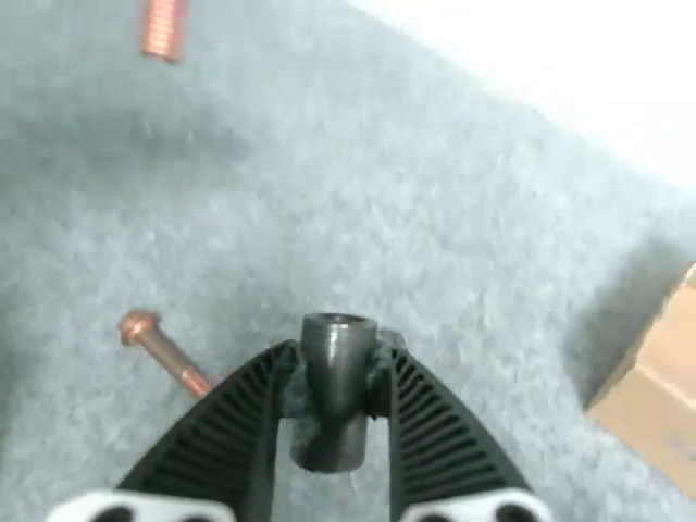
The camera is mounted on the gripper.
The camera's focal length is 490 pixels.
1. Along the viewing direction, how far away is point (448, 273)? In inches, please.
roughly 12.2 in
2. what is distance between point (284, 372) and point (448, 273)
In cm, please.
roughly 21.4 cm
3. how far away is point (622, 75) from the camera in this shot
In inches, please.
roughly 16.4 in
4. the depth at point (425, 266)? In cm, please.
roughly 31.1 cm
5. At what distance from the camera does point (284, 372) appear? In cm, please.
roughly 11.0 cm
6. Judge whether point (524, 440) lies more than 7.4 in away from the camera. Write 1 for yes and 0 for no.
1
